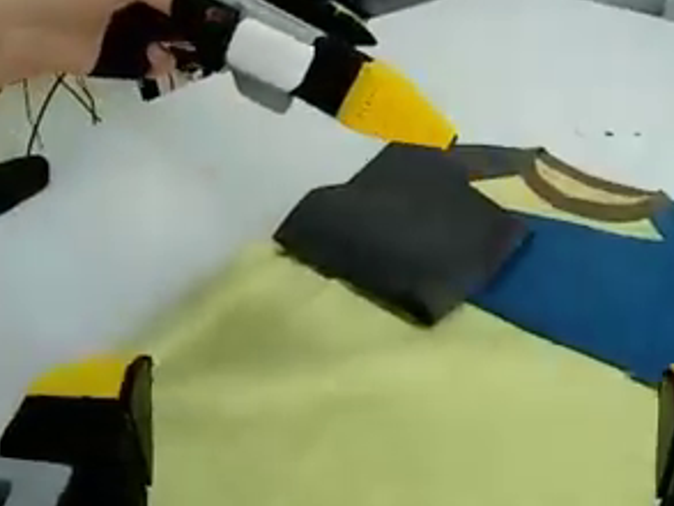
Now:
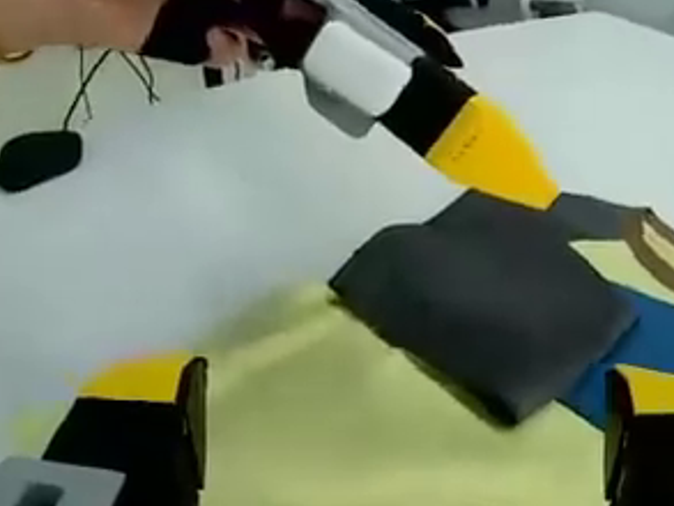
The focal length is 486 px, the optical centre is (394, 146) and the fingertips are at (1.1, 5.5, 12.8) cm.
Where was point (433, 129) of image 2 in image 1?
[339, 94]
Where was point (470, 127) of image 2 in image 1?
[368, 87]
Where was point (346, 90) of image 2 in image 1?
[264, 75]
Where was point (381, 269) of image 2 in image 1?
[313, 221]
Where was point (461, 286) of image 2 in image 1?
[378, 225]
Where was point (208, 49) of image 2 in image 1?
[149, 63]
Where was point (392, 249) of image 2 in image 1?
[320, 205]
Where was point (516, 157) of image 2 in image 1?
[412, 108]
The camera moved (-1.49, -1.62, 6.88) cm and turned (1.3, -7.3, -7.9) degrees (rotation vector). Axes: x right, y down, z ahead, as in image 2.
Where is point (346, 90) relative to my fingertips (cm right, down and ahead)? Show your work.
Match in image 1: (264, 75)
Lens distortion: too large to triangulate
Depth: about 15.6 cm
Right of the camera = (x - centre x) * depth / focal length = (346 - 394) * 15.6 / 486 = -1.5 cm
Down from the camera = (y - centre y) * depth / focal length = (90 - 146) * 15.6 / 486 = -1.8 cm
From the fingertips = (right, down, depth) - fingertips = (-1.5, -1.8, 15.6) - (1.1, 5.5, 12.8) = (-2.6, -7.3, 2.8) cm
Between the fingers? no
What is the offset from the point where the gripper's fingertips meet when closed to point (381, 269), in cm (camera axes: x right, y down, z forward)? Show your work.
Match in image 1: (313, 221)
Lens distortion: small
Without the rotation = (313, 221) rotated by (-1.3, 7.3, 7.9) degrees = (365, 224)
Disparity in y = 224 - 269 = -45 px
Pixels from centre = 224 - 146 = 78 px
Depth = (focal length * move down - pixels from centre * move ahead) / disparity = (486 * (-1.62) - 78 * 6.88) / (-45) = (-787.32 - 536.64) / (-45) = -1323.96 / (-45) = 29.4 cm
Right of the camera: about -0.8 cm
Down from the camera: about 7.6 cm
From the fingertips = (right, down, depth) - fingertips = (-0.8, 7.6, 29.4) - (1.1, 5.5, 12.8) = (-1.9, 2.1, 16.6) cm
Between the fingers? no
